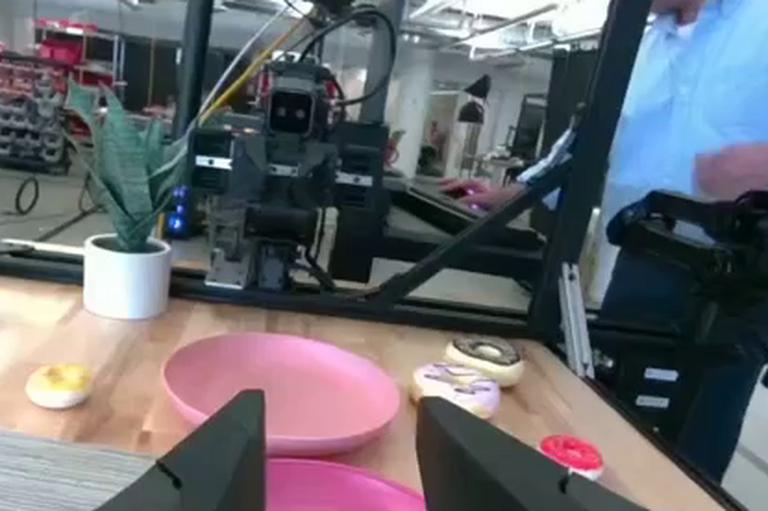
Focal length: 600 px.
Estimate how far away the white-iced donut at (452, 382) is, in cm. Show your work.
Real size: about 8.9 cm
Opposite edges: (413, 376), (499, 399)
Size in the image = sqrt((499 - 413)^2 + (399 - 376)^2) = 89 px
Depth = focal length * real size / size in the image = 600 * 8.9 / 89 = 60.0 cm
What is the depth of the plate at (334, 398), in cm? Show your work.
Real size: about 20.9 cm
Opposite edges: (171, 394), (398, 394)
Size in the image = 398 - 171 = 227 px
Depth = focal length * real size / size in the image = 600 * 20.9 / 227 = 55.2 cm
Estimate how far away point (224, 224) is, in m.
0.779
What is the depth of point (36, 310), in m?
0.696
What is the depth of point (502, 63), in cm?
415.6
